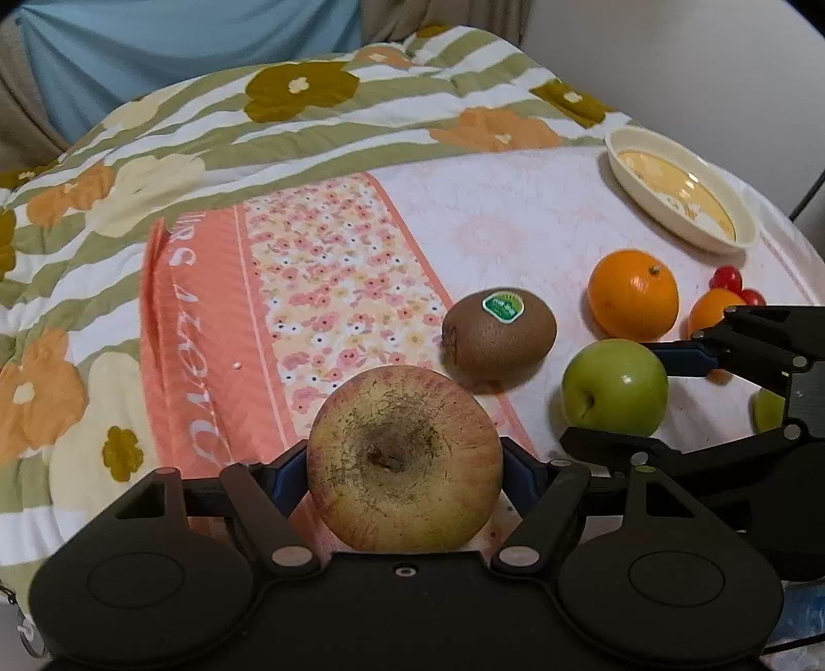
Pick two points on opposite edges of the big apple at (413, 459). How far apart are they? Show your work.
Real size ~ 6.4 cm
Opposite edges: (307, 459), (502, 459)
Apparent size = 502 - 307 = 195 px
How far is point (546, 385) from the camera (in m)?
0.204
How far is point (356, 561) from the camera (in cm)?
6.1
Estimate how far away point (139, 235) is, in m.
0.512
